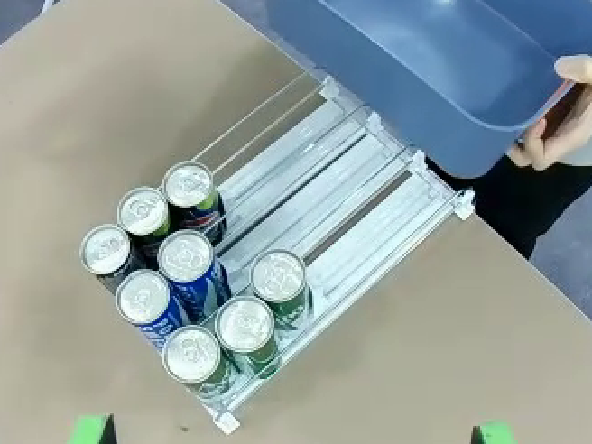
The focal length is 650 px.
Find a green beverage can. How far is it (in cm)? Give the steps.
Position in the image: (244, 323)
Endpoints: (218, 342), (275, 333)
Size in the image = √((275 - 218)² + (342 - 333)²) = 58 px
True size ≈ 5.0 cm
Depth = focal length · true size / size in the image = 650 · 5.0 / 58 = 56.0 cm
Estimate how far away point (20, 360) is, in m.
0.715
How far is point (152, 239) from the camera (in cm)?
63.8
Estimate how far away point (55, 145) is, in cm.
81.9
